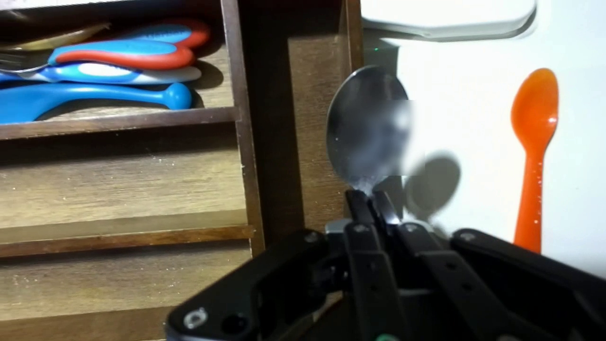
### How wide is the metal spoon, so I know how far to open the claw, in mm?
42 millimetres.

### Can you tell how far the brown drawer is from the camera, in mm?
199 millimetres.

